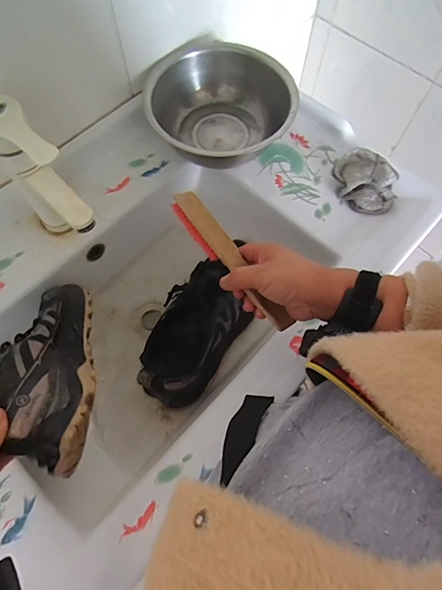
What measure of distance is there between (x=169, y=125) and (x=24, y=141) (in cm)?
27.2

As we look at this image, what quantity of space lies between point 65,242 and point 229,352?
0.943 feet

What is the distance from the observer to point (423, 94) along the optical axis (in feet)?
2.488

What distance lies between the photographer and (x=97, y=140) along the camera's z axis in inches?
23.24

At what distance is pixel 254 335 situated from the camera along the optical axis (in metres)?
0.565

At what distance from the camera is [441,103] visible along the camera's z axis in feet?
2.460

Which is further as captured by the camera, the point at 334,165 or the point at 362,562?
the point at 334,165

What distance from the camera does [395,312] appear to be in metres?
0.334

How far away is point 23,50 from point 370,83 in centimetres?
69.2

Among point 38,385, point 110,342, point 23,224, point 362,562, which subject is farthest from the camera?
point 110,342

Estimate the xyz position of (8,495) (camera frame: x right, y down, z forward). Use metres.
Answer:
(-0.232, 0.219, 0.411)

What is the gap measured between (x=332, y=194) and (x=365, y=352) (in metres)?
0.399

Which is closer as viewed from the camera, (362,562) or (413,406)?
(362,562)

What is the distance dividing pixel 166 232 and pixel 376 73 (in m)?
0.579

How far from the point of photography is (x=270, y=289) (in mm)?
384

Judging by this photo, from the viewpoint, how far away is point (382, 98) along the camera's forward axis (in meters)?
0.831

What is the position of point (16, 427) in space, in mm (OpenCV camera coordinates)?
(-177, 115, 326)

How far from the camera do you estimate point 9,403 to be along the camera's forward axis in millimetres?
332

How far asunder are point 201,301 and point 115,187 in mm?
220

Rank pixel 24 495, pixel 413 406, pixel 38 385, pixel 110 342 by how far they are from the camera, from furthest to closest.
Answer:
pixel 110 342
pixel 24 495
pixel 38 385
pixel 413 406

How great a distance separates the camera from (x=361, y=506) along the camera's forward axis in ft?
0.636

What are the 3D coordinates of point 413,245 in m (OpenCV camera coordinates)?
(0.306, -0.078, 0.599)
